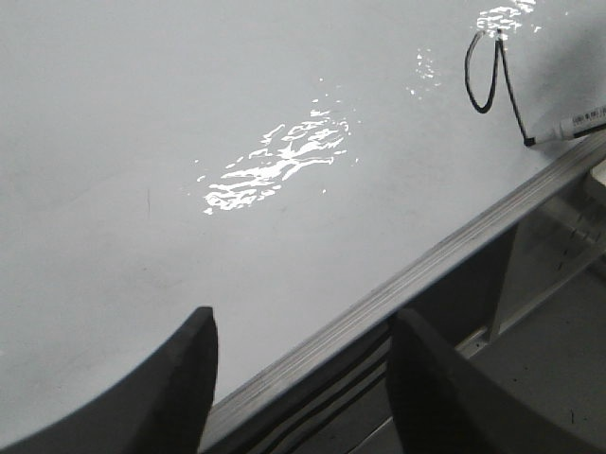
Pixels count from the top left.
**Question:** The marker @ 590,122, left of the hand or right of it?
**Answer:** right

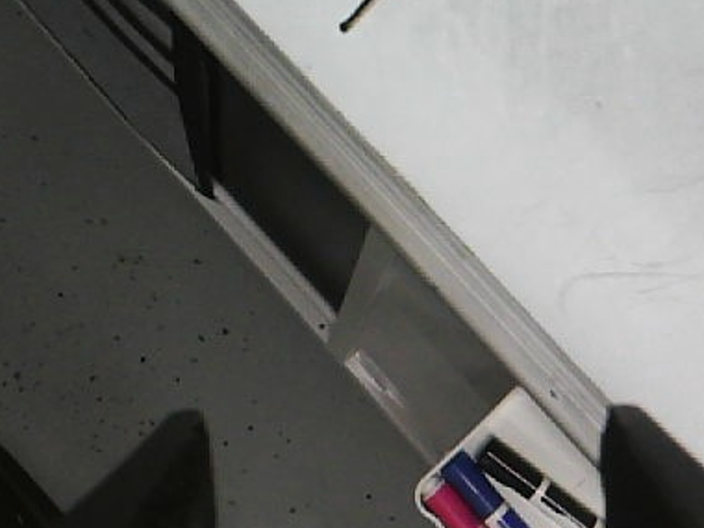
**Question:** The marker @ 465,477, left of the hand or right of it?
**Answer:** right

